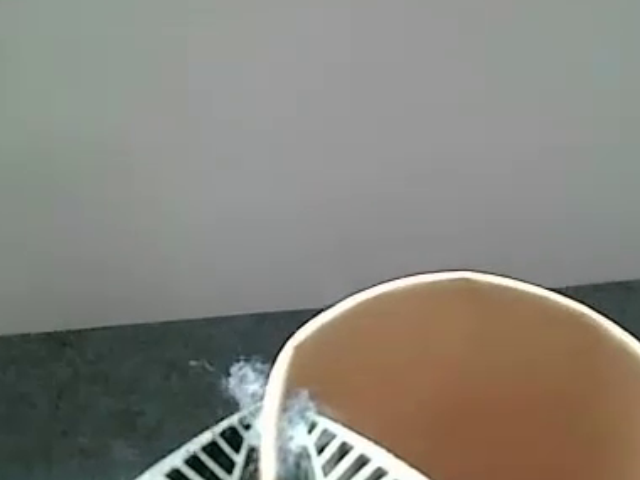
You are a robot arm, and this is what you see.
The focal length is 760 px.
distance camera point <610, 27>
about 31.7 centimeters
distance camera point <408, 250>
about 41.3 centimeters
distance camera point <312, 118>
about 32.5 centimeters
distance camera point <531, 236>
about 42.4 centimeters
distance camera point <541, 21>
about 30.7 centimeters
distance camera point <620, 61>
about 33.3 centimeters
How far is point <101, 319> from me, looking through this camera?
about 40.2 centimeters
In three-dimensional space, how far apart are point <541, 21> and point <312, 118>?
about 9.8 centimeters
